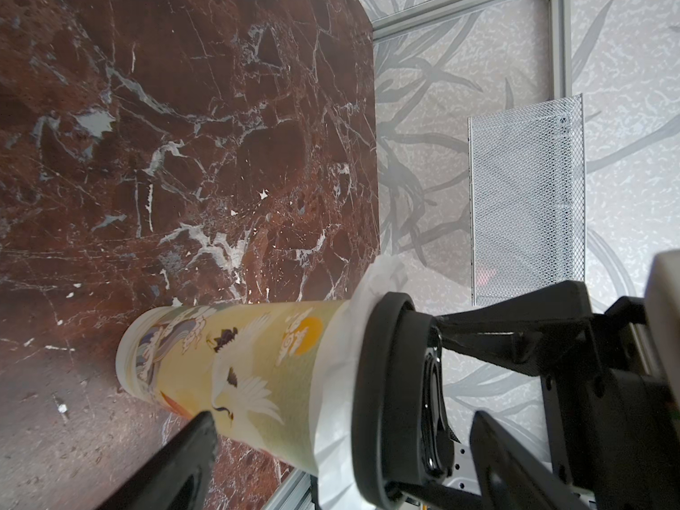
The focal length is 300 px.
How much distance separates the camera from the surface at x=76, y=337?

17.6 cm

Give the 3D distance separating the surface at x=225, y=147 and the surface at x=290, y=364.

22.4 cm

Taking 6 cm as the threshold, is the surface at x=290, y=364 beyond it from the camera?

Yep

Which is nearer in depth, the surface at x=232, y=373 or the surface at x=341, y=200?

The surface at x=232, y=373

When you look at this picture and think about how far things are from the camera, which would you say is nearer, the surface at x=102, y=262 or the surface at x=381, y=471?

The surface at x=381, y=471

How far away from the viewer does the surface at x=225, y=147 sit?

28.1 cm

